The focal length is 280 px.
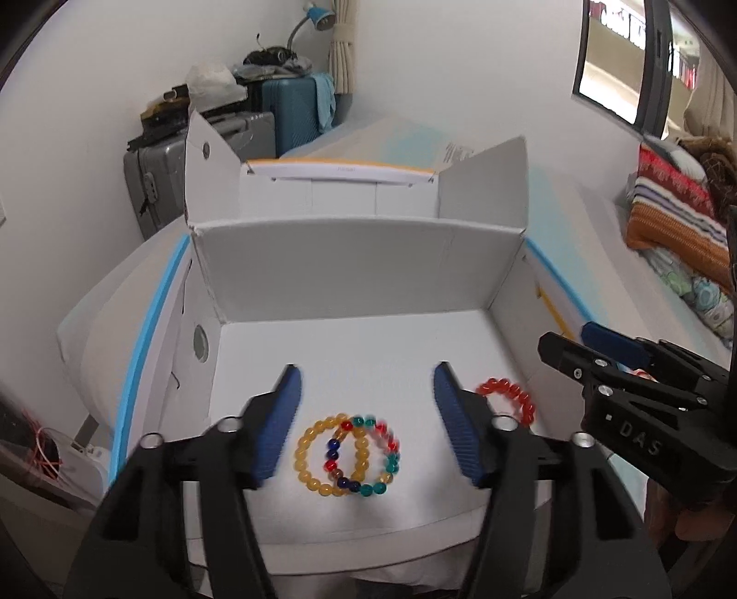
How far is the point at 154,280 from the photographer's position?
0.32 m

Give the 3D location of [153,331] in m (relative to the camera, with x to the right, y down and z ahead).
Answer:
(-0.129, 0.018, 0.136)

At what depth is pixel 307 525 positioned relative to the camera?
0.532 ft

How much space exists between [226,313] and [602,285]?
27.32 inches

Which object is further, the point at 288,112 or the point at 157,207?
the point at 288,112

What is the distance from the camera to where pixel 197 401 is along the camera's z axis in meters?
0.19

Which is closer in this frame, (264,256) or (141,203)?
(264,256)

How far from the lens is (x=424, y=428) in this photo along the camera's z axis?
23.2 centimetres

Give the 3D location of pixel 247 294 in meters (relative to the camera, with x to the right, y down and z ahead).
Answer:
(-0.118, -0.008, 0.263)

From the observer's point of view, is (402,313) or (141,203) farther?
(141,203)

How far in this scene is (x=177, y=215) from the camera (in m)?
0.56

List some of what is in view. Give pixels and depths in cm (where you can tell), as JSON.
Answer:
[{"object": "white cardboard box", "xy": [359, 272], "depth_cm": 27.3}, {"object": "yellow bead bracelet", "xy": [330, 454]}, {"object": "multicoloured bead bracelet", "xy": [369, 454]}]

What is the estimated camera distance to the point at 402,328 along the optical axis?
1.025 ft

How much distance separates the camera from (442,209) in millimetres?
466

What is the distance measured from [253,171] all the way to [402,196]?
0.26 meters

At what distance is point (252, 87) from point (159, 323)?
3.086 ft

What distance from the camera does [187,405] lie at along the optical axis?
17.2 cm

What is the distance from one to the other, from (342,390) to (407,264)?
0.14 m
